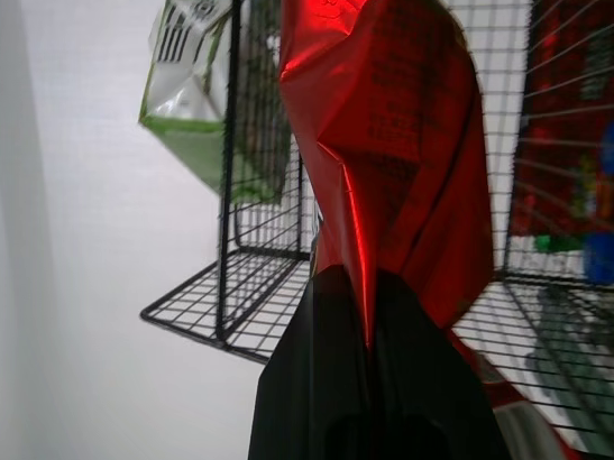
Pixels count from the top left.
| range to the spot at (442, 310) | 4.3 in |
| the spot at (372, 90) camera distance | 3.9 in |
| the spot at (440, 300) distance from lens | 4.3 in |
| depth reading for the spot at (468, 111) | 4.5 in |
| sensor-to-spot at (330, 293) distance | 3.1 in |
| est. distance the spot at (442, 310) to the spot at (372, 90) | 2.2 in |
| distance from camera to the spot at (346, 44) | 3.9 in |
